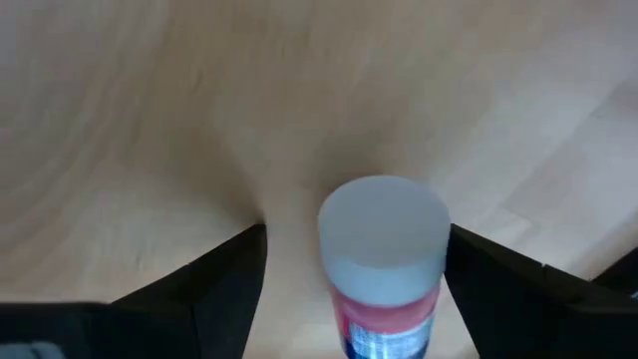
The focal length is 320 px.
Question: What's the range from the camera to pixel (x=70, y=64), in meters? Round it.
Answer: 0.06

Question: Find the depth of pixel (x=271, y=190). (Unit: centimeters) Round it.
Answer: 10

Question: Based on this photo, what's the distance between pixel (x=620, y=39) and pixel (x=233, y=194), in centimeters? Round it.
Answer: 13

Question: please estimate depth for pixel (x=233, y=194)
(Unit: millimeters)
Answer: 97

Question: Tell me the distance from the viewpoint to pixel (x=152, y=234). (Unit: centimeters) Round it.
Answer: 10

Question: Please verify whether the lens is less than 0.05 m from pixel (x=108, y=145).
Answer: no

